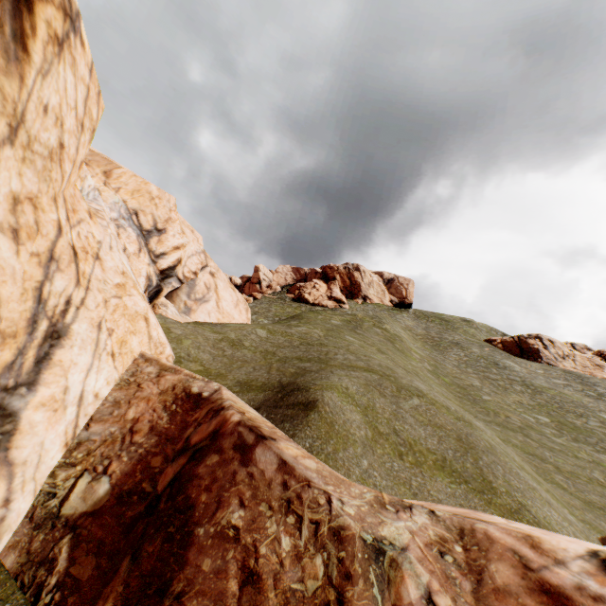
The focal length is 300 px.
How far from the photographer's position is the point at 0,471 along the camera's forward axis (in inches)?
195

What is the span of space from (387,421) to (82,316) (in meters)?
8.65

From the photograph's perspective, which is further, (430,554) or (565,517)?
(565,517)

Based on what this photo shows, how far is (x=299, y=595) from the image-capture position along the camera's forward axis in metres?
3.51

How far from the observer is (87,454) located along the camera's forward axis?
6.33 m

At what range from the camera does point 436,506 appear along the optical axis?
600cm

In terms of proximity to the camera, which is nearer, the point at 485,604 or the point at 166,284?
the point at 485,604

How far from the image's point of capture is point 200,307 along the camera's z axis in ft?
69.7

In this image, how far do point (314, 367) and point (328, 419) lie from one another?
15.6 ft

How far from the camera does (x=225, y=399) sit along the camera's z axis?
7.06 m

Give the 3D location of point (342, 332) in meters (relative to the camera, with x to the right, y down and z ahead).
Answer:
(3.06, 2.32, 23.58)

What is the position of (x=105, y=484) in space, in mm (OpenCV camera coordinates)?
(-3693, 3392, 5668)

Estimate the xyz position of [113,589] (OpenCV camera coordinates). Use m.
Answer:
(-2.46, 3.71, 3.93)

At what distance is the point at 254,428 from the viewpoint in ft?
17.8

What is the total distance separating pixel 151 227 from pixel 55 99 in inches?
444

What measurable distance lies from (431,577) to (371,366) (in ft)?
32.2

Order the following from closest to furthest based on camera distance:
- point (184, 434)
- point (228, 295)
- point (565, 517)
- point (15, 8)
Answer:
1. point (15, 8)
2. point (184, 434)
3. point (565, 517)
4. point (228, 295)

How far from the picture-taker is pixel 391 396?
10797 mm

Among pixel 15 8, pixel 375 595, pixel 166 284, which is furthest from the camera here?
pixel 166 284

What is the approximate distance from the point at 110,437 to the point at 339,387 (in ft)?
20.5

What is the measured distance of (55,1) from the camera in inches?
181

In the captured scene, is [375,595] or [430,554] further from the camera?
[430,554]

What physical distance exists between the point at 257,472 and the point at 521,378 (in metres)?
35.8
